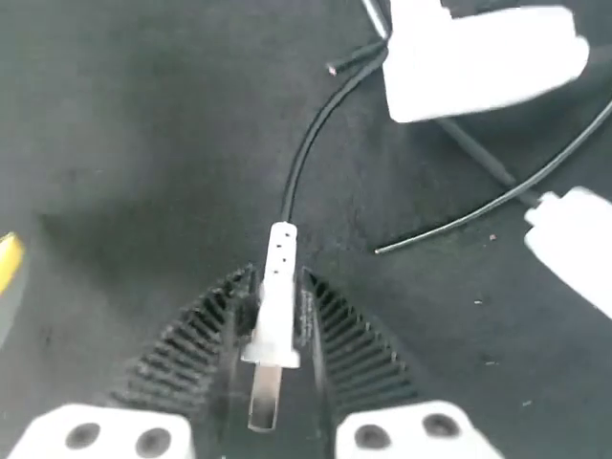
What is the Euclidean distance between pixel column 148, row 84 and pixel column 375, row 290 in mm?
134

Is pixel column 328, row 117 less than 300 mm away from where the picture was taken?
yes

At what distance from the camera does pixel column 148, row 84 appear in mm?
183

How much distance separates the camera from pixel column 325, row 245 in mm?
196

Are the camera and pixel column 263, row 129 separated by more than 100 mm?
yes

Which is closer to the camera if you compare pixel column 185, row 54 and pixel column 229, row 267?
pixel column 185, row 54

What's the distance between pixel column 263, row 129 and pixel column 325, row 245 in mm?
58

